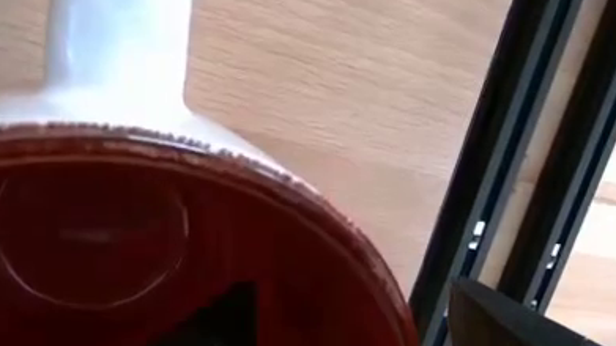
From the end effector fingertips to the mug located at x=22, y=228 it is 8.0 cm.
